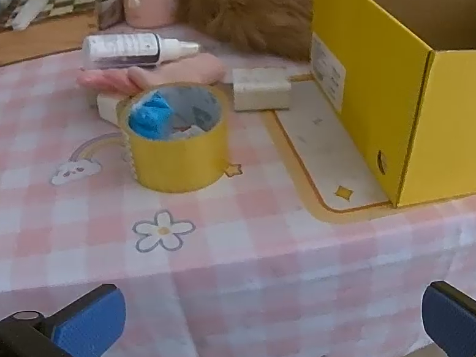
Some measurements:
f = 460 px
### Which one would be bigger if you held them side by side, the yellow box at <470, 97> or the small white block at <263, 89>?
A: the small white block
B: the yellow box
B

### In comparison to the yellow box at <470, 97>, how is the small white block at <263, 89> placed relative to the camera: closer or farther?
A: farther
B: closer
A

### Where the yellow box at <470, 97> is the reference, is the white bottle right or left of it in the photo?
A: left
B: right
A

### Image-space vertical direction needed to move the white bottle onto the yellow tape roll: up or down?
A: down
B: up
A

